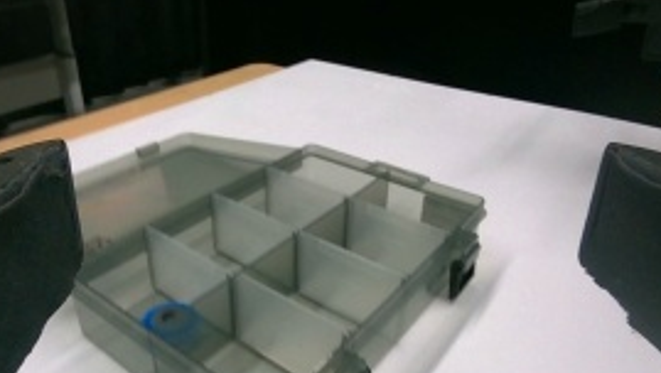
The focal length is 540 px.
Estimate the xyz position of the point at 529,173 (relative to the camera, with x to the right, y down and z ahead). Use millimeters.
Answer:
(165, -11, 457)

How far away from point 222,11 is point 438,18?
713mm

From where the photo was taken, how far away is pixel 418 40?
1148mm

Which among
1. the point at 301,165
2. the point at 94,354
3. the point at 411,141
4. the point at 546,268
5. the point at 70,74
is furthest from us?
the point at 70,74

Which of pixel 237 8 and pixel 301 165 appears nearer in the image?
pixel 301 165

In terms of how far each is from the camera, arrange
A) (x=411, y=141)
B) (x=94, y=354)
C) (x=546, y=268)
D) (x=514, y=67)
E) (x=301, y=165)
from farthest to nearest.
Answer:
(x=514, y=67) → (x=411, y=141) → (x=301, y=165) → (x=546, y=268) → (x=94, y=354)

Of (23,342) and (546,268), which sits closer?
(23,342)

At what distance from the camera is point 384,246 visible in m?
0.314

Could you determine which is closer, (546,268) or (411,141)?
(546,268)

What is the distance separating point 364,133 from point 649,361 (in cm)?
31.2

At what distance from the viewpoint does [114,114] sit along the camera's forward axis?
0.588m

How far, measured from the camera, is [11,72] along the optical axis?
167.1 cm

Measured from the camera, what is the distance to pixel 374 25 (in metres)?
1.212

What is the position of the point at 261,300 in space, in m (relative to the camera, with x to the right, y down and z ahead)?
(-0.031, 0.051, 0.238)

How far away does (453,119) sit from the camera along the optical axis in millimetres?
571

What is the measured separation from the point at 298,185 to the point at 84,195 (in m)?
0.164

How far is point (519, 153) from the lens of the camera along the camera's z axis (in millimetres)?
493

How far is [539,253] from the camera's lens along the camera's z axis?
348 mm

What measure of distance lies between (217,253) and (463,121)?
1.085 feet

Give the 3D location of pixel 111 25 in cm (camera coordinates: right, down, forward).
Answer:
(-101.5, -74.7, 239.7)

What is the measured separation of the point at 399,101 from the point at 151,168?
307 mm

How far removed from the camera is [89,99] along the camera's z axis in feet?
7.895

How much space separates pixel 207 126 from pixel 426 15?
739 mm
